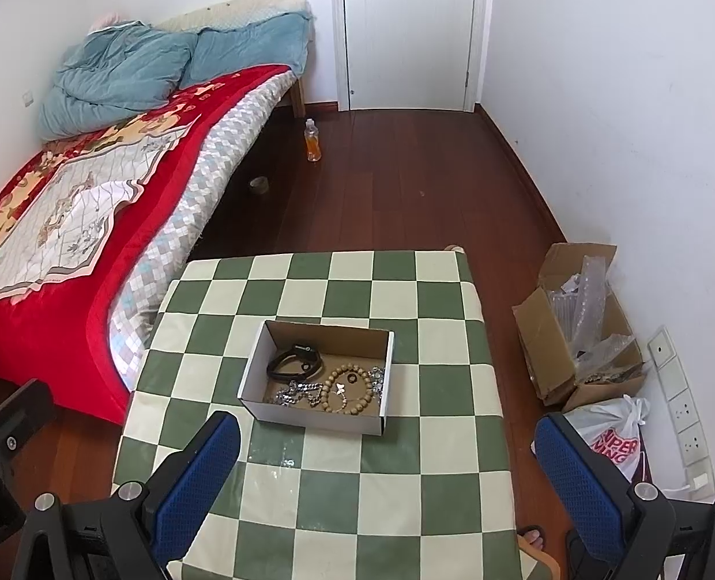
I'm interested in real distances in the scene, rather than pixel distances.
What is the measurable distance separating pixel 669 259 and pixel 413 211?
3.365 ft

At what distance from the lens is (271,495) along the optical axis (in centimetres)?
39.1

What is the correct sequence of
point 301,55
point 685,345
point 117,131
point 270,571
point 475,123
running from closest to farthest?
point 270,571 < point 685,345 < point 117,131 < point 301,55 < point 475,123

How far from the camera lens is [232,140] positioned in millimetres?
1075

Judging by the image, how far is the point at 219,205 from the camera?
159.5 cm

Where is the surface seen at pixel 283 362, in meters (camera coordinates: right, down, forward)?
(-0.111, 0.107, 0.518)

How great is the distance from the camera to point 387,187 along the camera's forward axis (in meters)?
1.591

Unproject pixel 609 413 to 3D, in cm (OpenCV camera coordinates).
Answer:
(59.2, 28.6, 64.6)

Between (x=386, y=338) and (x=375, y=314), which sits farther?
(x=375, y=314)

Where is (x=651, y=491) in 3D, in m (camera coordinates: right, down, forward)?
(0.068, 0.046, 0.051)

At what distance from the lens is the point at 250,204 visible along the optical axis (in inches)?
61.99

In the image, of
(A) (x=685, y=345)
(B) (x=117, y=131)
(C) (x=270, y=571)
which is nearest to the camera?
(C) (x=270, y=571)

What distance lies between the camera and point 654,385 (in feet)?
2.150

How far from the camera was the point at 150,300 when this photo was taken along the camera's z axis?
64.1 centimetres

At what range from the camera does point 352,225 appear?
1.425 meters

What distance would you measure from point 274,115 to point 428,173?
1.293 meters

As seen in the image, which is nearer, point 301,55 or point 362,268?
point 362,268

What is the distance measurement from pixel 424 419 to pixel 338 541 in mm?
199

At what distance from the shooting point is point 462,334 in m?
0.531

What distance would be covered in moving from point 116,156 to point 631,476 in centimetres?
197.6

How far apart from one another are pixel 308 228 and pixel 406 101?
141.4 cm

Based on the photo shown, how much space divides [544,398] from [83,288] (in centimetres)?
114.4

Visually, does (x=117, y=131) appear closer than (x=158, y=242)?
No
